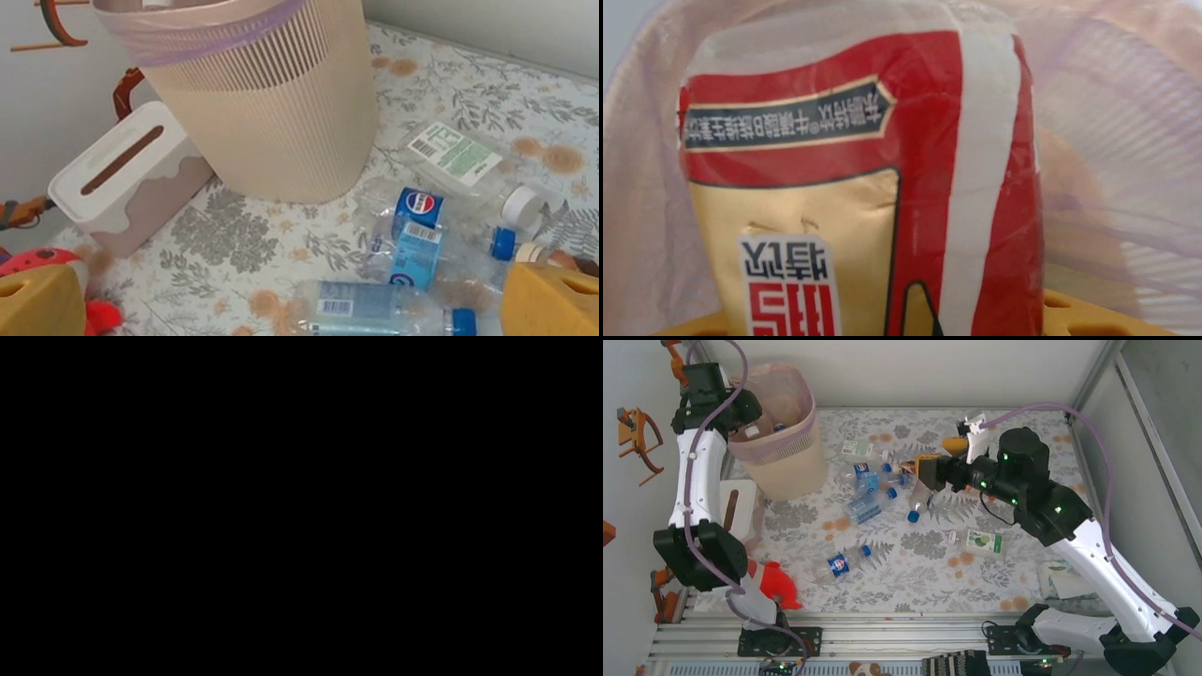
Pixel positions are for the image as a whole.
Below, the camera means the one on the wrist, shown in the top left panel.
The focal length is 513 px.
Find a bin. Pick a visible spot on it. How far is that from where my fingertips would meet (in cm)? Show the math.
Where the fingertips would meet: at (292, 290), depth ≈ 9.4 cm
Bin: at (262, 106), depth ≈ 50.5 cm
Forward = object depth − fingertip depth = 50.5 − 9.4 = 41.1 cm
Right of the fingertips ≈ -2.7 cm
Down from the fingertips ≈ -3.2 cm
Straight-line distance = √(forward² + right² + down²) = √(41.1² + (-2.7)² + (-3.2)²) = 41.3 cm
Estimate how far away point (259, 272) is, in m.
0.57
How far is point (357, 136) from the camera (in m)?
0.59
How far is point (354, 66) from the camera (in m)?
0.55
